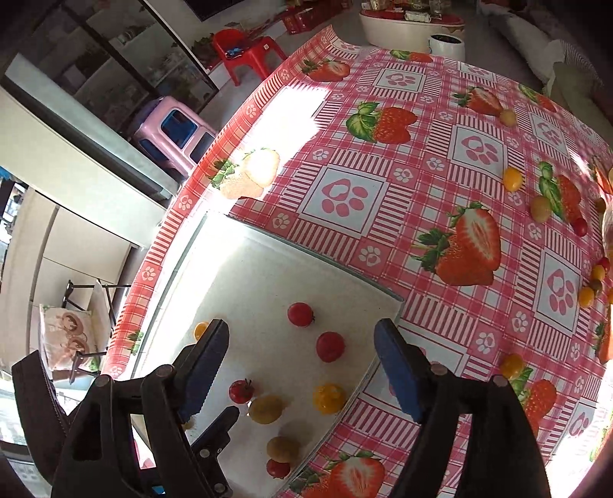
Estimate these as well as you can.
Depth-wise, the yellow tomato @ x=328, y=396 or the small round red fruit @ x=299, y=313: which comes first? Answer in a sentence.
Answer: It looks like the yellow tomato is nearer.
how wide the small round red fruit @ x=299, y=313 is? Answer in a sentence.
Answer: It's about 2.1 centimetres across.
